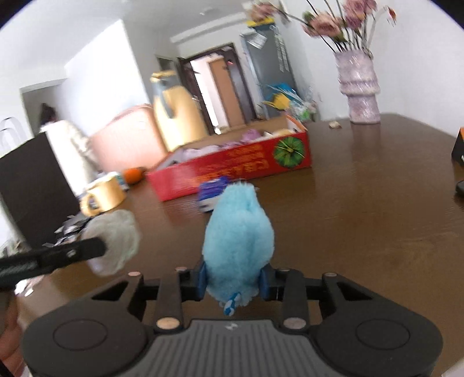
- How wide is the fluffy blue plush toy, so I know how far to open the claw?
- ~0.041 meters
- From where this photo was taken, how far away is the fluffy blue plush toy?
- ~0.113 meters
